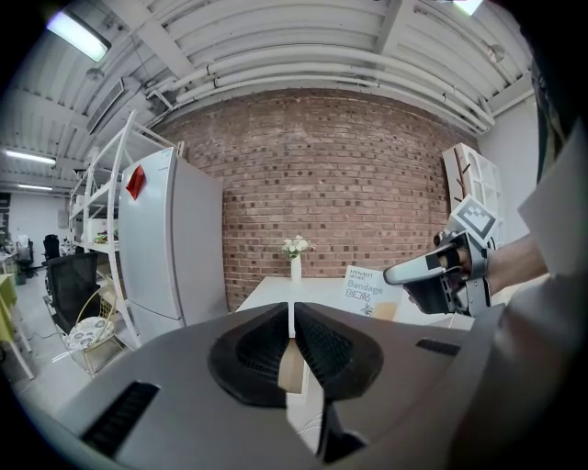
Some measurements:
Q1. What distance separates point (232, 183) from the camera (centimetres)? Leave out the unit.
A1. 109.9

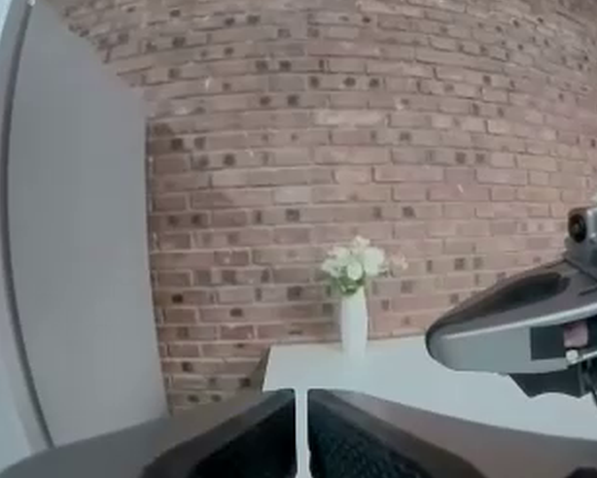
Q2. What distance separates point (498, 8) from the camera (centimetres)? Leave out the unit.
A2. 89.7

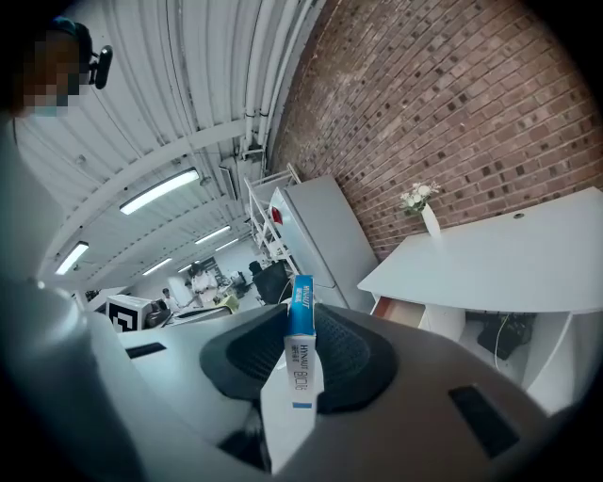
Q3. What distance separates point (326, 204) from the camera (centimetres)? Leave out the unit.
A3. 114.7

